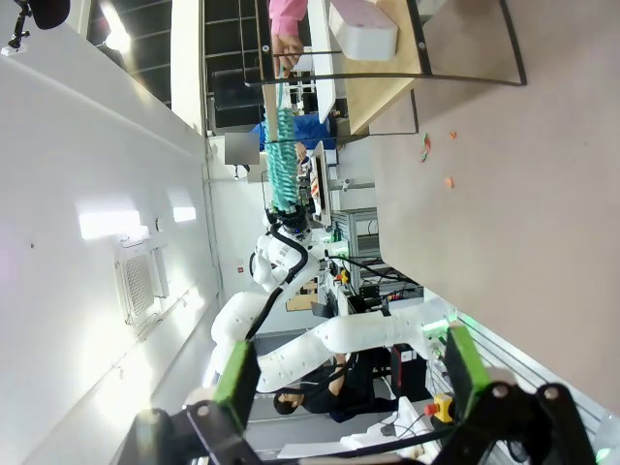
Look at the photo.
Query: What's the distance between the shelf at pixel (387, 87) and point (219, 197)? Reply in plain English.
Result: A straight line from the shelf at pixel (387, 87) to point (219, 197) would be 5.80m long.
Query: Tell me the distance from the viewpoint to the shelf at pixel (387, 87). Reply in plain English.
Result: Along the camera's viewing axis, the shelf at pixel (387, 87) is 0.47m out.
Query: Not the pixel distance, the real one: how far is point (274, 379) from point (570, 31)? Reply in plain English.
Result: The distance separating point (274, 379) and point (570, 31) is roughly 1.02m.
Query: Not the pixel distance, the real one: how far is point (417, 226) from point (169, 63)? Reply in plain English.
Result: The direct distance between point (417, 226) and point (169, 63) works out to 5.97m.
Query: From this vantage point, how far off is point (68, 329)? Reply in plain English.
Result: The range from the camera to point (68, 329) is 1.86m.
